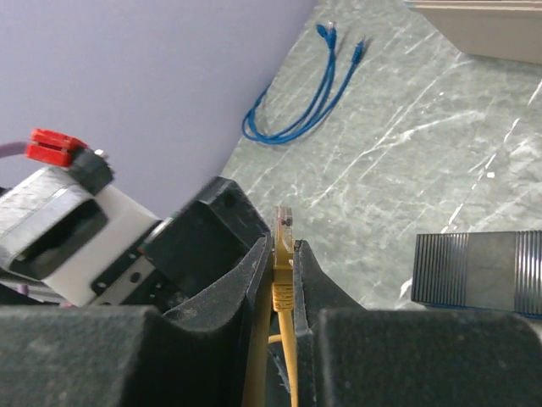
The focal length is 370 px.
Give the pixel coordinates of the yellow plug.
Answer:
[283, 222]

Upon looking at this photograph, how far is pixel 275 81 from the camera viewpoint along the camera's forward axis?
73.9 centimetres

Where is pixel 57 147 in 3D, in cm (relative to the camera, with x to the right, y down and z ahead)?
(-9.3, -2.4, 16.7)

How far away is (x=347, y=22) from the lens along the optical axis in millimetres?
615

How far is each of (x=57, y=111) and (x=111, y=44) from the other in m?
0.145

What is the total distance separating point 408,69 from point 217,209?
0.384 meters

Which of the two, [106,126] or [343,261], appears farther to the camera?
[106,126]

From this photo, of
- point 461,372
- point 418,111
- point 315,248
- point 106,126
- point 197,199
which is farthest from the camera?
point 106,126

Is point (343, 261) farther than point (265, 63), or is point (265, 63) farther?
point (265, 63)

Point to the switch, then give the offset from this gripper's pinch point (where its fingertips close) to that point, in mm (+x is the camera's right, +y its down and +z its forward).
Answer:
[507,276], offset (183, 40, 128)

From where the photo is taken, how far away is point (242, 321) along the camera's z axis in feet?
0.248

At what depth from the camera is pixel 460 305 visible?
302 millimetres

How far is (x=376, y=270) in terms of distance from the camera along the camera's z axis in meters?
0.407

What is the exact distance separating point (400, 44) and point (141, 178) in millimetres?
535

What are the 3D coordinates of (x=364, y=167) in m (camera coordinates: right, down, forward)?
(0.123, -0.047, 0.474)

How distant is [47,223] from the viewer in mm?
157

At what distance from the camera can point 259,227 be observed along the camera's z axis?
0.690 ft

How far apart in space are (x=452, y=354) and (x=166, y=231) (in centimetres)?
18.1

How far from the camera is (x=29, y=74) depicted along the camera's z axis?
1.987ft
